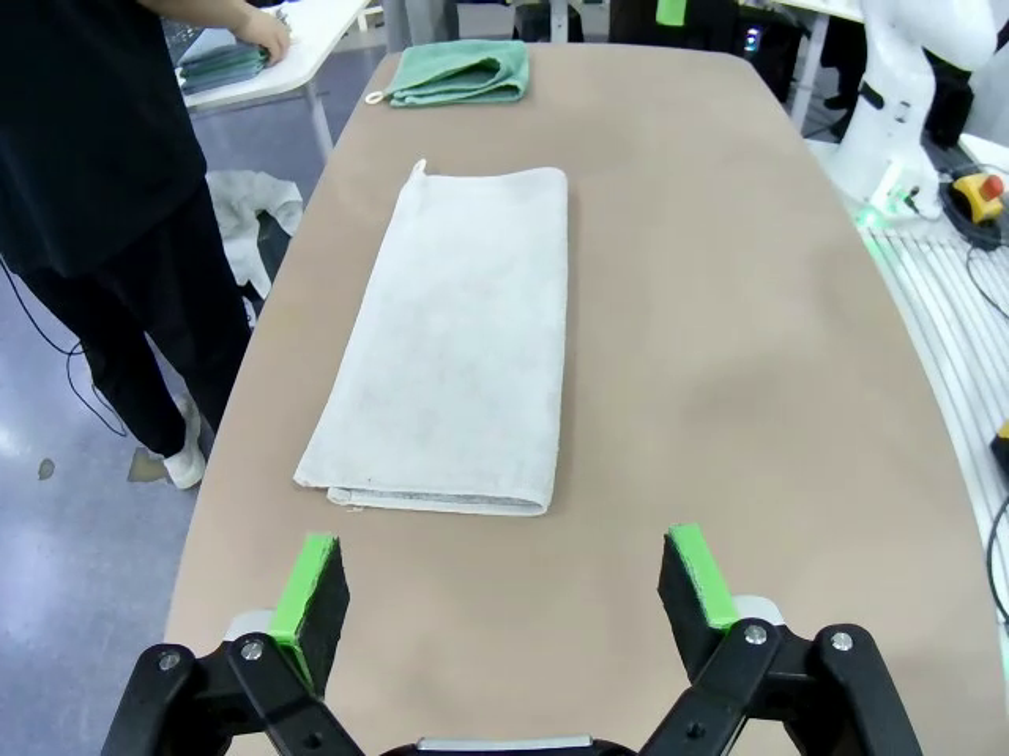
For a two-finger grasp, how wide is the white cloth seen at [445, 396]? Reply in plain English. It's about 172 mm across.
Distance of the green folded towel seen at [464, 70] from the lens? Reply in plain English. Depth: 699 mm.
